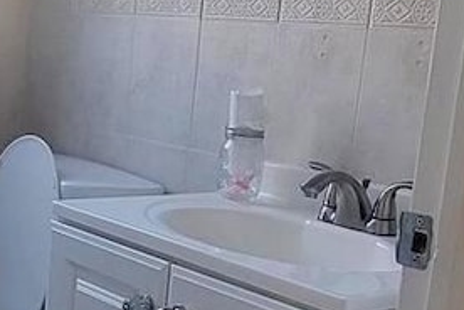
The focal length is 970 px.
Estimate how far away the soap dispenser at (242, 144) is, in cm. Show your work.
Endpoints: (246, 90), (240, 198)
Physical span ≈ 18.9 cm
Span in pixels = sqrt((246 - 240)^2 + (198 - 90)^2) = 108 px
Distance = focal length * physical span / span in pixels = 970 * 18.9 / 108 = 169.8 cm
